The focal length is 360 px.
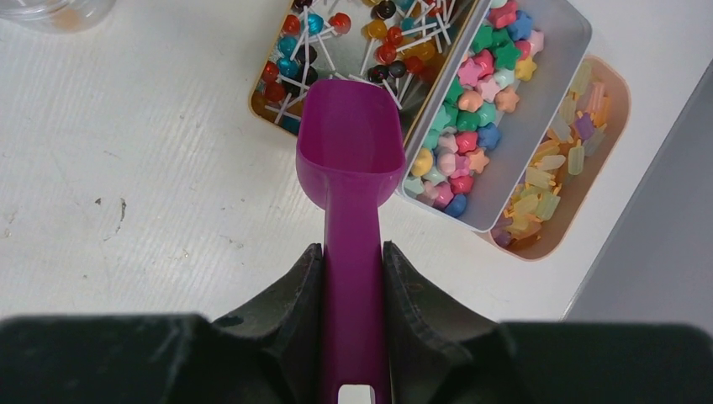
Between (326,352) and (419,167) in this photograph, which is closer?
(326,352)

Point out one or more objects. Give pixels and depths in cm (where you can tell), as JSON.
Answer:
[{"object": "silver tin", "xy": [555, 84], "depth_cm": 30.1}, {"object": "small multicoloured candies", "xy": [471, 110], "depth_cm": 31.8}, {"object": "peach tray", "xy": [618, 101], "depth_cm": 34.2}, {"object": "magenta plastic scoop", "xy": [351, 151]}]

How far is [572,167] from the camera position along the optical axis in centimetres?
35.9

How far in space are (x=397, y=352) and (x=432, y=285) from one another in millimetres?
20

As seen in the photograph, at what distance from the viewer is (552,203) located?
36.0cm

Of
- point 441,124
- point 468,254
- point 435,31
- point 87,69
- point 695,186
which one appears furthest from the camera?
point 695,186

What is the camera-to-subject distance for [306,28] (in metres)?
0.267

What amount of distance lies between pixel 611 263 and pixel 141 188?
0.535 meters

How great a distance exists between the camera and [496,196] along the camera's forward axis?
311mm

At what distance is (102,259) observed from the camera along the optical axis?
10.75 inches

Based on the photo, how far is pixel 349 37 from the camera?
0.285 meters

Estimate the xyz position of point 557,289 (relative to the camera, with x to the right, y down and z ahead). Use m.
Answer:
(0.244, 0.103, 0.439)

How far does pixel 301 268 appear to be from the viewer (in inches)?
4.34

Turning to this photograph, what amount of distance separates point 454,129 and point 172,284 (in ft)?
0.910

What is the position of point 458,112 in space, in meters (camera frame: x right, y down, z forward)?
(0.090, -0.083, 0.322)

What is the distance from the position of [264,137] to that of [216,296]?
0.462 ft

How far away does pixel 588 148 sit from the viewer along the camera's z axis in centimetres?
35.6

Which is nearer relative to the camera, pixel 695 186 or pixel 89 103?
pixel 89 103
